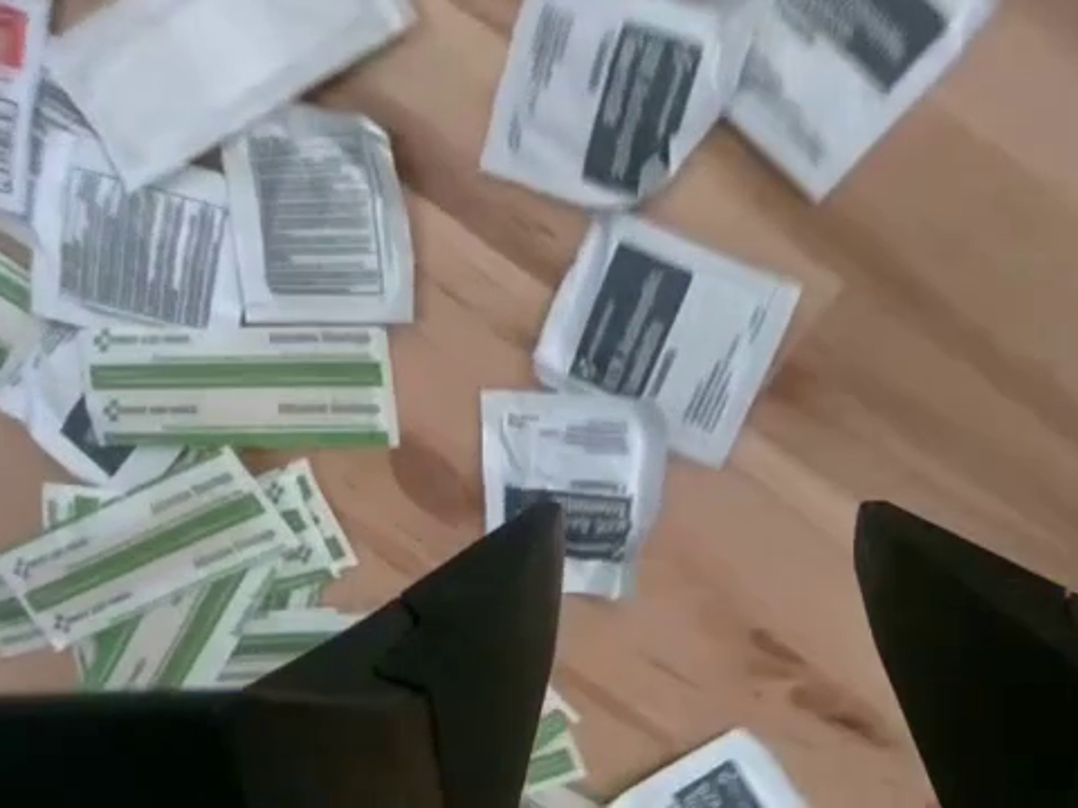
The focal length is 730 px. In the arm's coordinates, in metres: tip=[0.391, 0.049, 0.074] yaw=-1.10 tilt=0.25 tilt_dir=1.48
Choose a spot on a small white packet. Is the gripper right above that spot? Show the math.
Small white packet: at (576, 447)
Spot straight below the gripper: (760, 411)
Gap right in the picture ≈ -0.048 m
Gap up in the picture ≈ -0.011 m
Picture right, in the arm's axes = (cos(yaw), sin(yaw)) = (cos(-1.10), sin(-1.10)) = (0.454, -0.891)
Picture up, in the arm's axes = (-sin(yaw), cos(yaw)) = (0.891, 0.454)
Move = gap right × picture right + gap up × picture up = -0.048 × (0.454, -0.891) + (-0.011) × (0.891, 0.454) = (-0.032, 0.038) m
Target = tip + move = (0.391, 0.049) + (-0.032, 0.038) = (0.359, 0.087) m
Distance to move = √((-0.032)² + 0.038²) = 0.050 m
Lined up (within 0.02 m)? 0.050 ≥ 0.02, so no
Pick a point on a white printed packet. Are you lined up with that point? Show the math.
White printed packet: at (315, 194)
Spot straight below the gripper: (760, 411)
Gap right in the picture ≈ -0.115 m
Gap up in the picture ≈ 0.054 m
Picture right, in the arm's axes = (cos(yaw), sin(yaw)) = (cos(-1.10), sin(-1.10)) = (0.454, -0.891)
Picture up, in the arm's axes = (-sin(yaw), cos(yaw)) = (0.891, 0.454)
Move = gap right × picture right + gap up × picture up = -0.115 × (0.454, -0.891) + 0.054 × (0.891, 0.454) = (-0.004, 0.127) m
Target = tip + move = (0.391, 0.049) + (-0.004, 0.127) = (0.387, 0.176) m
Distance to move = √((-0.004)² + 0.127²) = 0.127 m
Lined up (within 0.02 m)? 0.127 ≥ 0.02, so no
